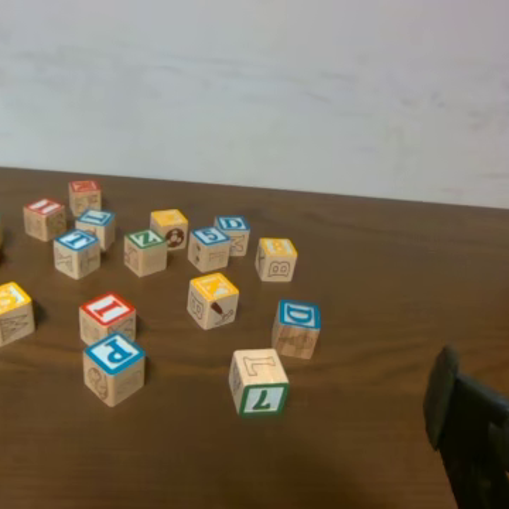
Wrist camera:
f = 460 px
**Question:** Suppose someone rolled the blue-printed cube at [299, 317] directly at the block at [113, 355]. Would it head toward the right or left of the photo?
A. left B. right
**Answer:** A

**Question:** To carry something from the block at [113, 355] over to the blue-printed cube at [299, 317], which direction in the camera image does the arm travel, right or left?
A. left B. right
**Answer:** B

